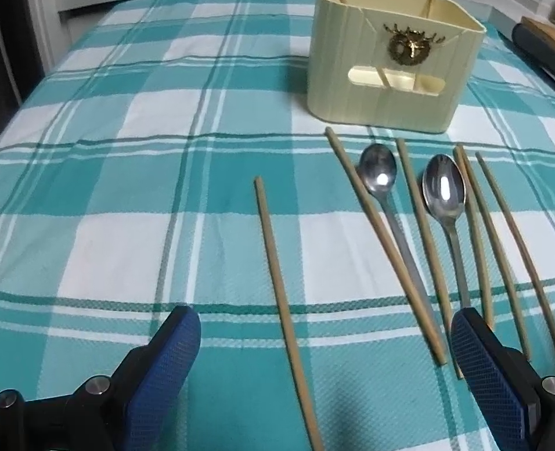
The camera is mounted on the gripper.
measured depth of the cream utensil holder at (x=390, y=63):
28.4cm.
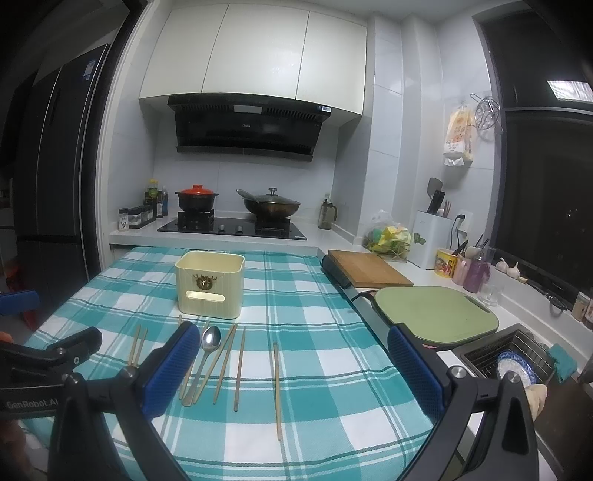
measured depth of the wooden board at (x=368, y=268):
75.4cm.
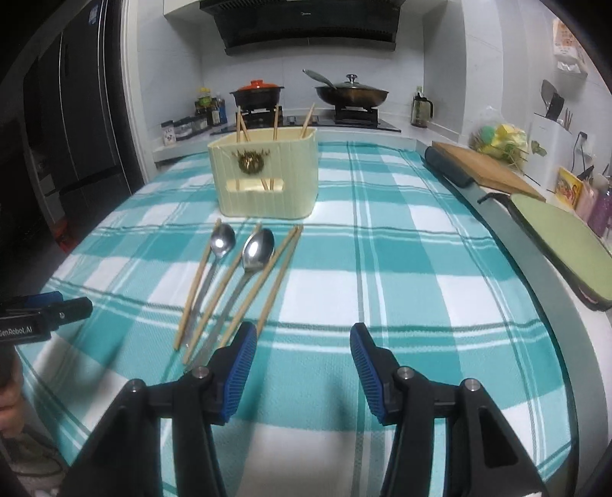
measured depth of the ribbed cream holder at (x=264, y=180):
32.0cm.
